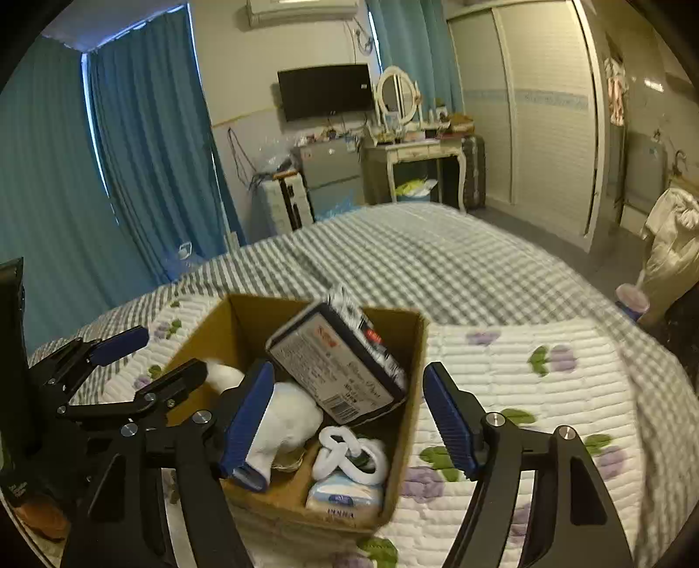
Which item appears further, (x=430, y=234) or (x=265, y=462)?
(x=430, y=234)

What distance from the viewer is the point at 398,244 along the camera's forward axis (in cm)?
50.6

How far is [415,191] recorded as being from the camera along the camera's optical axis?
1.987 meters

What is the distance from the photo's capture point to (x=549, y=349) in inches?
10.57

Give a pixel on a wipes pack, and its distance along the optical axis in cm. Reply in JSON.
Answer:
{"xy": [344, 500], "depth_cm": 14.5}

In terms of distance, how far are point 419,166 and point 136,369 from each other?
2.367 metres

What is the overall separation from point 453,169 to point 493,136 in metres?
0.552

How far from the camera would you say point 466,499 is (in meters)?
0.171

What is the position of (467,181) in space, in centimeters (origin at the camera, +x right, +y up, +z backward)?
(103.8, 98.1, -206.6)

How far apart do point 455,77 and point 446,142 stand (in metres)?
0.920

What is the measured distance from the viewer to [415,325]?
24.4cm

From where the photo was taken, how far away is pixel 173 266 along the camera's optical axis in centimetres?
162.8

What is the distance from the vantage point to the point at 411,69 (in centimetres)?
170.2

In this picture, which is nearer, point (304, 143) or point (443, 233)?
point (443, 233)

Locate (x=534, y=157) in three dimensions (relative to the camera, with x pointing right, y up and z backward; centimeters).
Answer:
(149.6, 110.1, -159.3)

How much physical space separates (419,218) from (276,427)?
52.7 cm

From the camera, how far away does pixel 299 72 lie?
1471 millimetres

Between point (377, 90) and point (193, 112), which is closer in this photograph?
point (193, 112)
